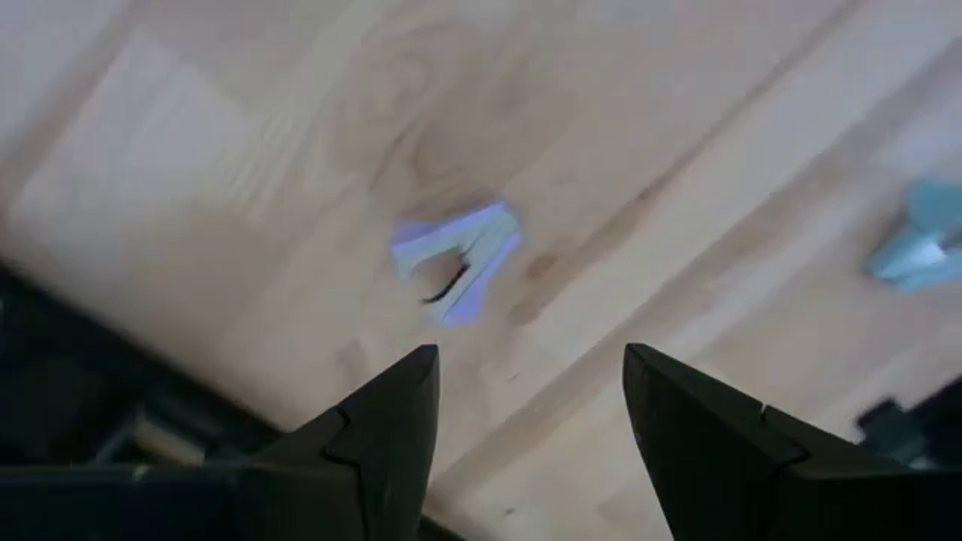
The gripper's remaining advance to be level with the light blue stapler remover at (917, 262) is 12.5 centimetres.
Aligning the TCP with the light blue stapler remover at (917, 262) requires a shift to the right.
